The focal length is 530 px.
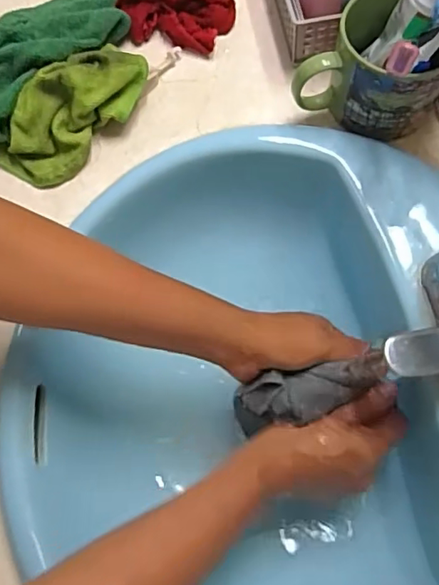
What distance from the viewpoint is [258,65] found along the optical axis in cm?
53.3

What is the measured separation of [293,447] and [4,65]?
42.0 centimetres

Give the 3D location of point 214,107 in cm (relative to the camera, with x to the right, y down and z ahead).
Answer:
(-0.5, -19.7, 53.1)

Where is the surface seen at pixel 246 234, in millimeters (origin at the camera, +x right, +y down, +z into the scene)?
(26, -62, 521)

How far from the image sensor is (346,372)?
44.2 centimetres

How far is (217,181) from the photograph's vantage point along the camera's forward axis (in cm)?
50.6

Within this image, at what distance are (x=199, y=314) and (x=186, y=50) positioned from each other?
30.6 cm

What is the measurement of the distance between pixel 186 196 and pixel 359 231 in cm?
16.8

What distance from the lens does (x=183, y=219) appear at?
1.699 feet

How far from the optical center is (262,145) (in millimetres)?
490

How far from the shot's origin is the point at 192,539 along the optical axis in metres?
0.398

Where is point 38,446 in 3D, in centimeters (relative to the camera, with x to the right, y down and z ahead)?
(-14.1, 11.0, 46.1)

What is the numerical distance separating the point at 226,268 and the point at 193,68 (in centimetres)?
21.7

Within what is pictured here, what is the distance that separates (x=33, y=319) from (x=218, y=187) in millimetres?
220

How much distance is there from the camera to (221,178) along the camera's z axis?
50.5 cm

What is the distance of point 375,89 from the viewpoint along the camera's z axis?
419 mm

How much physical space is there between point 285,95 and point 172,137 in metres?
0.125

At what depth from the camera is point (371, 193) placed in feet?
1.585
